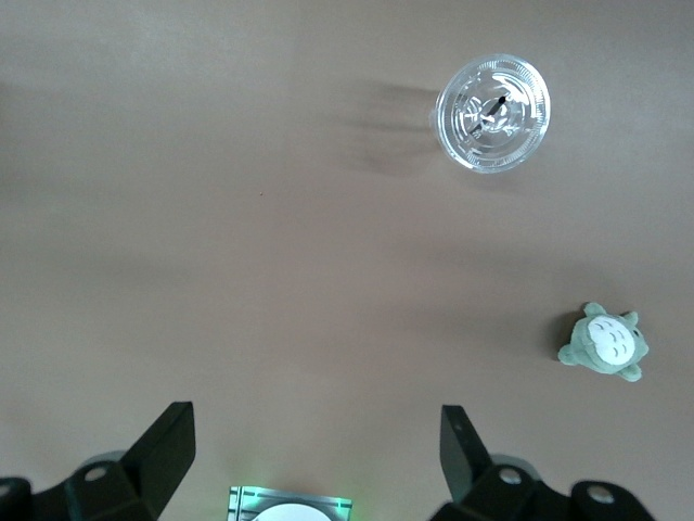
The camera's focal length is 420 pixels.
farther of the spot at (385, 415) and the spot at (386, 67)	the spot at (385, 415)
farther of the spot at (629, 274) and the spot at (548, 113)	the spot at (629, 274)
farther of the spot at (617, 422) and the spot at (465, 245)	the spot at (617, 422)
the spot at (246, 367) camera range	0.592 m
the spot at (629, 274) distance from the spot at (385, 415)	0.390 m
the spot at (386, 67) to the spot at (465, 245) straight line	0.238 m
